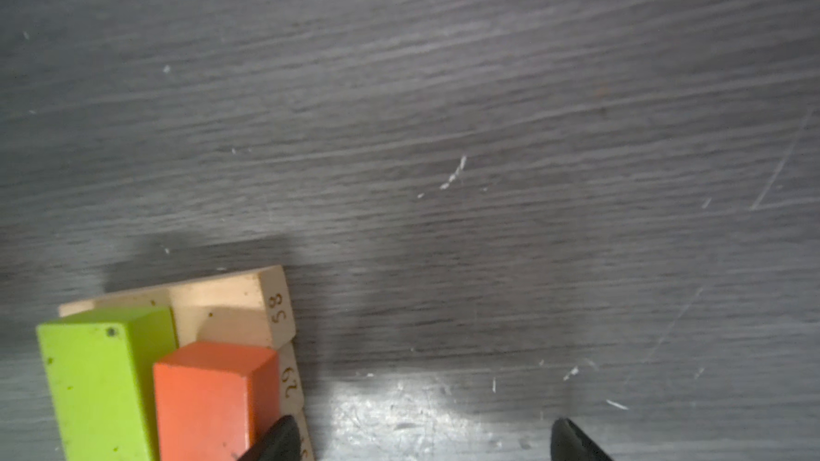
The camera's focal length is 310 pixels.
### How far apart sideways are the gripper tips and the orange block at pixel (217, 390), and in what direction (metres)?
0.055 m to the left

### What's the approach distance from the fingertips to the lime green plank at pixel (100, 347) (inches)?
0.2 in

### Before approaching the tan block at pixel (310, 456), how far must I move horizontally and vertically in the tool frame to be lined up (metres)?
0.042 m to the left, then 0.026 m down

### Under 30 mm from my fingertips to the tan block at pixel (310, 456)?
No

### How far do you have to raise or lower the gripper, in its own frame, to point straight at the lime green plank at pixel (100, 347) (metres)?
0.027 m up

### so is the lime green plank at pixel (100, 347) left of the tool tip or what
Yes

